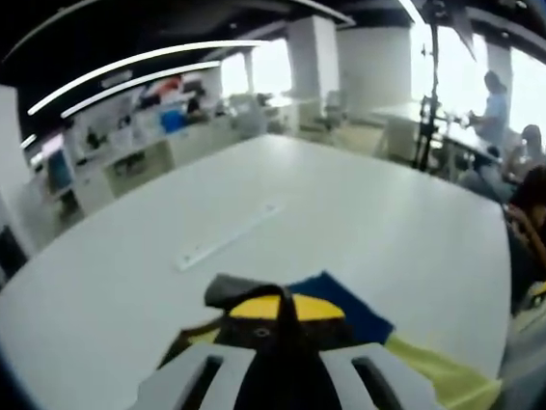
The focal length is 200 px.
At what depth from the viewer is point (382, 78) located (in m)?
3.368

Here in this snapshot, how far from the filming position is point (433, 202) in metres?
0.438

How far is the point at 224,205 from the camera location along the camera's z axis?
54.4 cm

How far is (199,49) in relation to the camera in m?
4.197

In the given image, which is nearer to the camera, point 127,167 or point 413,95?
point 413,95

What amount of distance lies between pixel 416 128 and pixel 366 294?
2.054 metres

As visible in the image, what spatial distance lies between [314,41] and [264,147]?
3.763 metres

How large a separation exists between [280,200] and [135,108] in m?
5.809

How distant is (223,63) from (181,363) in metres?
6.498

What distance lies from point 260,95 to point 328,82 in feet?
6.195

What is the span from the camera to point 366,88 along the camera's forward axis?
3739 millimetres

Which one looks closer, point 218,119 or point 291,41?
point 218,119

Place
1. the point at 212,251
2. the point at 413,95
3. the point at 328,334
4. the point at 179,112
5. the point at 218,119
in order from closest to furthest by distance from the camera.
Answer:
the point at 328,334 < the point at 212,251 < the point at 179,112 < the point at 218,119 < the point at 413,95

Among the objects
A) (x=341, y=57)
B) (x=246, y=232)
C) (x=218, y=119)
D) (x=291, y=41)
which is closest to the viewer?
(x=246, y=232)

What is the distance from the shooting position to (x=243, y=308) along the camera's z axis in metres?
0.090

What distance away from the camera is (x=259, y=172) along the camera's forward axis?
2.285ft

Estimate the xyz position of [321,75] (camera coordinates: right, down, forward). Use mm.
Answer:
(940, -2615, 3472)

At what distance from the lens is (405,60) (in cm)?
277.4

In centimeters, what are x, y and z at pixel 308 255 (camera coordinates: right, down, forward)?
(6.4, 9.1, 36.3)

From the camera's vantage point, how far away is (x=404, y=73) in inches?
116.01

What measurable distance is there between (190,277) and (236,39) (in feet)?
19.939

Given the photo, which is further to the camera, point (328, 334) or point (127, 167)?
point (127, 167)

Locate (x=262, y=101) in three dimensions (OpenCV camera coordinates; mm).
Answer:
(-164, -1504, 2736)
